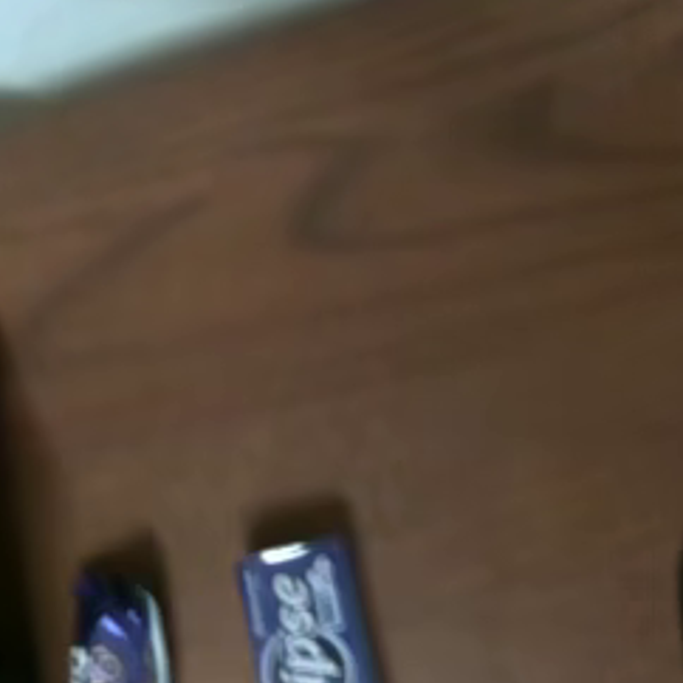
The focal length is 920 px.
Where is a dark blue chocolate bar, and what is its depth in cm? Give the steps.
Location: (309, 627)
Opposite edges: (256, 662), (368, 642)
Apparent span = √((368 - 256)² + (662 - 642)²) = 114 px
Actual span ≈ 3.8 cm
Depth = focal length · actual span / apparent span = 920 · 3.8 / 114 = 30.7 cm
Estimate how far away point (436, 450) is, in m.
0.336
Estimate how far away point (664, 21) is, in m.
0.361
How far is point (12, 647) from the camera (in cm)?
35.3
